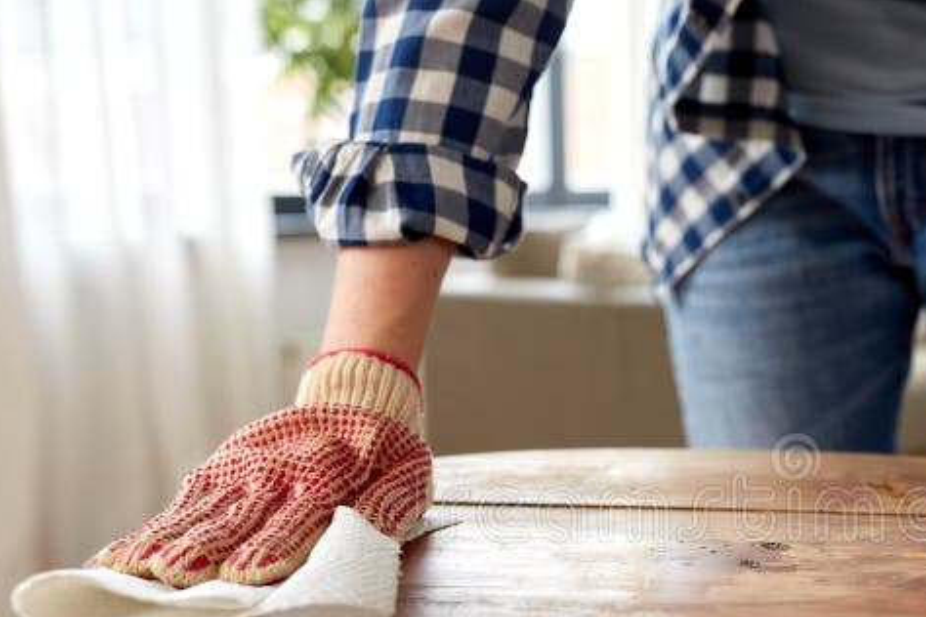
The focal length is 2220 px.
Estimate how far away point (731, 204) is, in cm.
202.6
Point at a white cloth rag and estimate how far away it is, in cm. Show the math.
Pixel: (223, 606)
Edges: (12, 610), (446, 524)
Span in pixels = √((446 - 12)² + (610 - 524)²) = 442 px
Actual span ≈ 27.9 cm
Depth = focal length · actual span / span in pixels = 2220 · 27.9 / 442 = 140.1 cm
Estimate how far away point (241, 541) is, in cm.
148.9
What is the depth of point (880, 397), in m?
2.081
